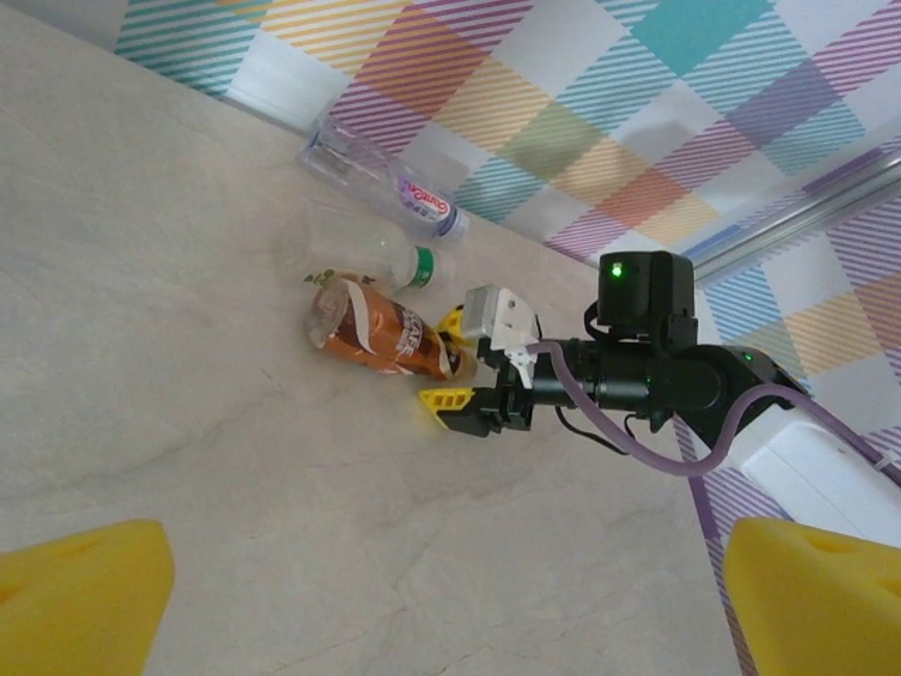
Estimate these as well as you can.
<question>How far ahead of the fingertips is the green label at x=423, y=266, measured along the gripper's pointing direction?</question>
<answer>Approximately 41.4 centimetres</answer>
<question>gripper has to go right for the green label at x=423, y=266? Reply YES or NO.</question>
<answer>NO</answer>
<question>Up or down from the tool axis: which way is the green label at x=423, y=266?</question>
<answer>Down</answer>
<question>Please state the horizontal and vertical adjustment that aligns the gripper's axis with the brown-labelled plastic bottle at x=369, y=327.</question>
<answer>Left 5.5 centimetres, then down 10.4 centimetres</answer>
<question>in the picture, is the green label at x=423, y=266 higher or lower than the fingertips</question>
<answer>Higher</answer>
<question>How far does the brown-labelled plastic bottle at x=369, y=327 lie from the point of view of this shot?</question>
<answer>Approximately 42.1 centimetres</answer>
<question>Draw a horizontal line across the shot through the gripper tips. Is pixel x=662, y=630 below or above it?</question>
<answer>Below</answer>
